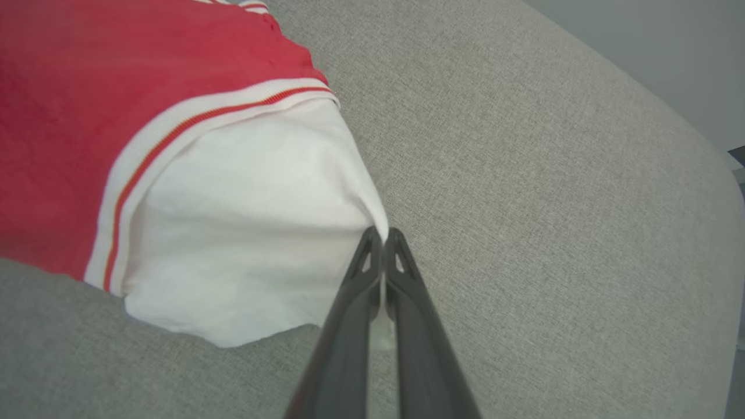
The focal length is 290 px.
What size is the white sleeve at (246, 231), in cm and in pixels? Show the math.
True size: about 9.3 cm
Edges: (215, 129), (277, 332)
Apparent size = sqrt((277 - 215)^2 + (332 - 129)^2) = 212 px
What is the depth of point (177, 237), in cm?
11.7
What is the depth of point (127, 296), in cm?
12.1
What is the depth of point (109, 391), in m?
0.13
